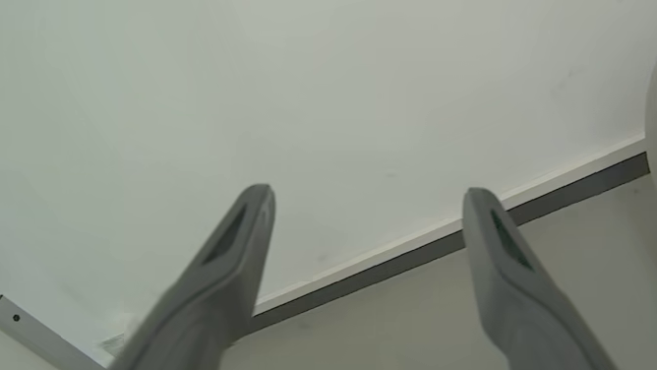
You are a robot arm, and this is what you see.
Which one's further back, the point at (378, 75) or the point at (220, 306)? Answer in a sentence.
Given the point at (378, 75) and the point at (220, 306), the farther one from the lens is the point at (378, 75).

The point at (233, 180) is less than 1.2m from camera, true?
Yes

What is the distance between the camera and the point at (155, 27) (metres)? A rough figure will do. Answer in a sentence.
The z-distance from the camera to the point at (155, 27) is 0.67m.

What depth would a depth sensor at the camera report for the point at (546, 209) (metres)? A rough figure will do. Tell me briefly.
From the lens, the point at (546, 209) is about 0.74m away.

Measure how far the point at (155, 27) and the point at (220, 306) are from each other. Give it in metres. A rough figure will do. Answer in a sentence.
The point at (220, 306) lies at a distance from the point at (155, 27) of about 0.67m.

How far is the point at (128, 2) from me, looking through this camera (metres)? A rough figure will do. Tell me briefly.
Measured from the camera, the point at (128, 2) is 0.66m away.

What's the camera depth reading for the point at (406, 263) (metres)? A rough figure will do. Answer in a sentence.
The estimated depth of the point at (406, 263) from the camera is 0.85m.

